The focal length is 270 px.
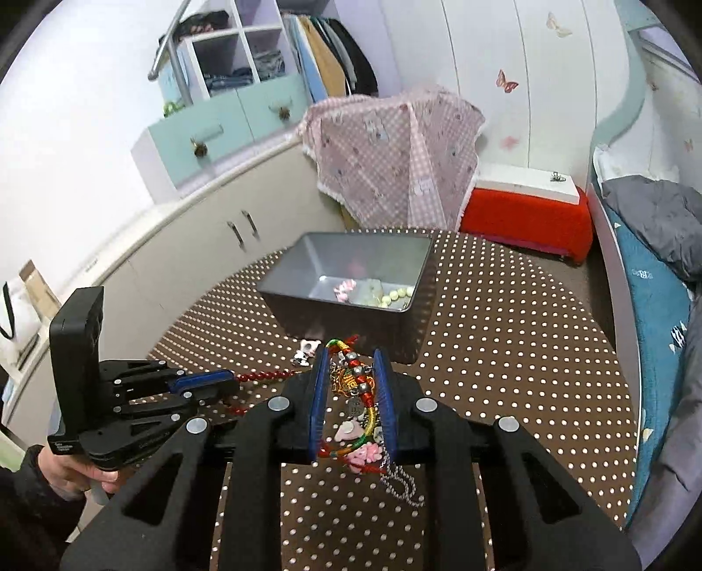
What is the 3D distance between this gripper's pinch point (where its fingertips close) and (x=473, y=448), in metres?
0.078

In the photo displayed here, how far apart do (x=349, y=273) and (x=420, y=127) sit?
0.714 m

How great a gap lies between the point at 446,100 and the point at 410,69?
0.475m

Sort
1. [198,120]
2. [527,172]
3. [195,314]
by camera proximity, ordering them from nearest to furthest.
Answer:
[195,314], [198,120], [527,172]

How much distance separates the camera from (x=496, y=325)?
8.65 inches

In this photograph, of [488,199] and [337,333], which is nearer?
[337,333]

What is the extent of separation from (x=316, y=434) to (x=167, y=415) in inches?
5.69

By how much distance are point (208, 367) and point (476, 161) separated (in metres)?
1.361

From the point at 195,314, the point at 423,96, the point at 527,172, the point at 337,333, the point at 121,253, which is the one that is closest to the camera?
the point at 337,333

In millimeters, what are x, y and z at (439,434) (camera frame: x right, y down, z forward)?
(23, 39, 60)

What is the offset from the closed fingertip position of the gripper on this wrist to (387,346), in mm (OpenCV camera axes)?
(29, 11, 82)

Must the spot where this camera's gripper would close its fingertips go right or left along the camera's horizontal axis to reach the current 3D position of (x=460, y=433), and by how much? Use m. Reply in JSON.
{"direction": "right", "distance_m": 0.028}

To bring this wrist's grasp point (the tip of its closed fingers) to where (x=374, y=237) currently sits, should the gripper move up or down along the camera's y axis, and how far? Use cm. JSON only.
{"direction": "up", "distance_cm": 8.3}

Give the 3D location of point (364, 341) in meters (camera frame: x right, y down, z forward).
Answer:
(0.012, 0.045, 0.221)

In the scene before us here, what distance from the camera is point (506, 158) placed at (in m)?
1.212

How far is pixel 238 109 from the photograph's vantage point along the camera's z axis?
0.787 metres

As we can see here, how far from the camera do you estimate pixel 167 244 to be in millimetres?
653

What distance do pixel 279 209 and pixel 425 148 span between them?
56.9 cm

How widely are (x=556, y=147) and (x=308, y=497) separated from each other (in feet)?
5.458

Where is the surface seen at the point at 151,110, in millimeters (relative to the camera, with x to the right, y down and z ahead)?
(-879, -782, 763)

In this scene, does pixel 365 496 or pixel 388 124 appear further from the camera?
pixel 388 124

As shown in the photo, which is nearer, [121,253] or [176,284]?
[121,253]

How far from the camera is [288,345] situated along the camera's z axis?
268 millimetres

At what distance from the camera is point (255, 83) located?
80.6 centimetres

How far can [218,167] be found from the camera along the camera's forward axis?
0.814 meters

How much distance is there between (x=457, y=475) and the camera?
46 mm

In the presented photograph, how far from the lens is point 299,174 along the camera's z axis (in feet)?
3.274
